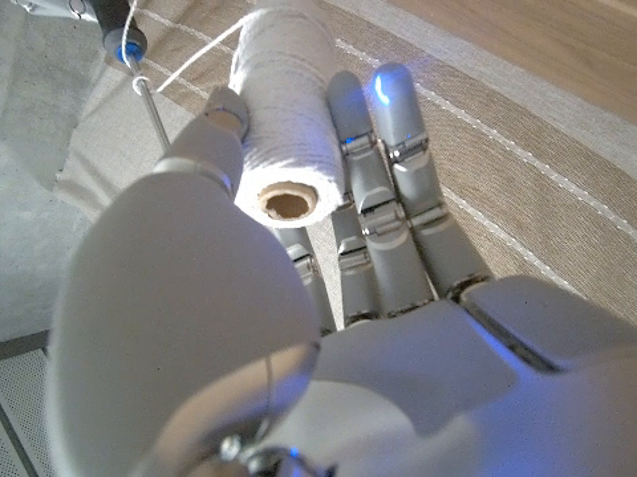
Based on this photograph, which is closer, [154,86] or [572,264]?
[572,264]

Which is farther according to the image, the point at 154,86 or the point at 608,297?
the point at 154,86

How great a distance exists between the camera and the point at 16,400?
102.7cm

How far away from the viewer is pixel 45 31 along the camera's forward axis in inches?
30.20

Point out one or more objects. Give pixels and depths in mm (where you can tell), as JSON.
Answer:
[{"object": "thin shaft", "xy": [154, 117]}, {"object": "spool", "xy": [283, 119], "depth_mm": 107}]

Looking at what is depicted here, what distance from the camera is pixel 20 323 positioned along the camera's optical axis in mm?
1159

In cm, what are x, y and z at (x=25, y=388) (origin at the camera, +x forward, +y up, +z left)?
(106.7, -53.1, 112.3)

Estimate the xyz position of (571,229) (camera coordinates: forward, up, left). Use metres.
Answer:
(0.462, 0.011, -0.378)

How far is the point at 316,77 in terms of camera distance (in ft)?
0.398

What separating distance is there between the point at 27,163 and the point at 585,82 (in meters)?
1.359

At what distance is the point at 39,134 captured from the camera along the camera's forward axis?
2.864 ft

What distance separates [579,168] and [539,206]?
69 millimetres

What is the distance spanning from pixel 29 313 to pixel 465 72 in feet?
5.489

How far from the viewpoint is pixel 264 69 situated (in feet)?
0.396

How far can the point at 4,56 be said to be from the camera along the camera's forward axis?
0.729 m

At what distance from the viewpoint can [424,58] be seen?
1.770ft

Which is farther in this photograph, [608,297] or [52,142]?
[52,142]

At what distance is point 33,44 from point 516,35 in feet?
3.611
